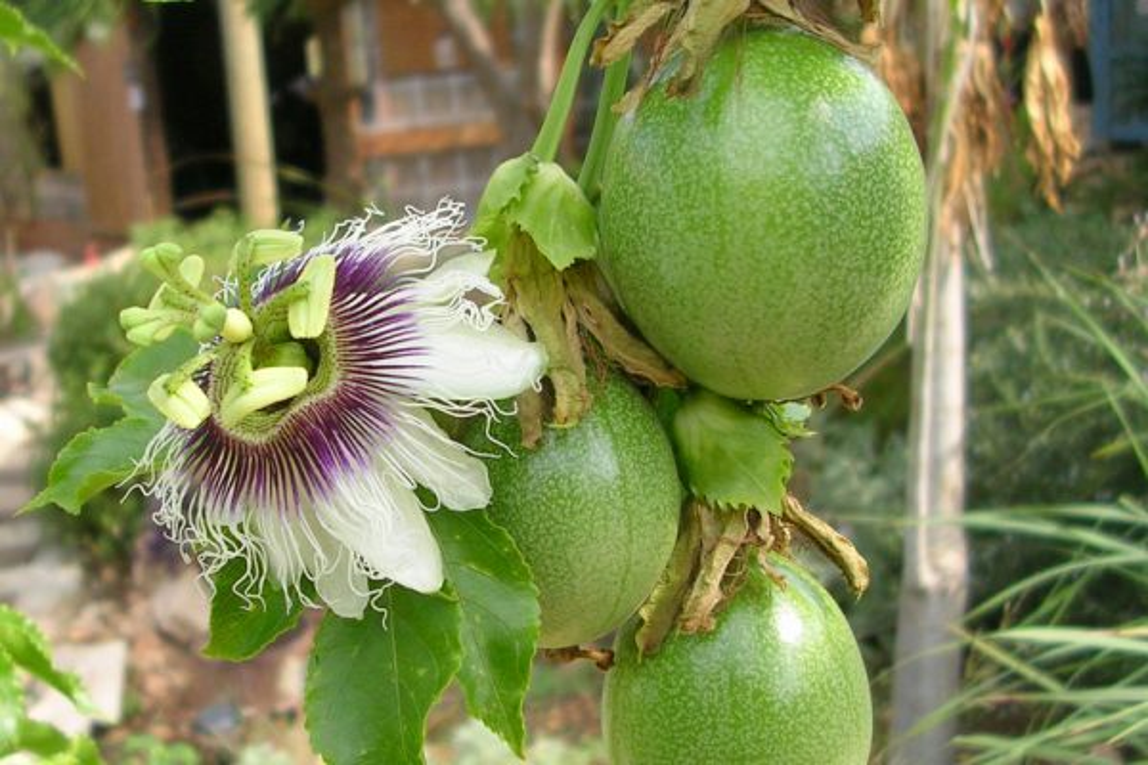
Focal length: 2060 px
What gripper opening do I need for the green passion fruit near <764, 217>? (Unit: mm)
I'd estimate 53 mm.

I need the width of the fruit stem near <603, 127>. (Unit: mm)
Close to 4 mm.

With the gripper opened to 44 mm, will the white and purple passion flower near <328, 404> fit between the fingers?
no

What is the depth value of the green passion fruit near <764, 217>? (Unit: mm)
331 mm, roughly.

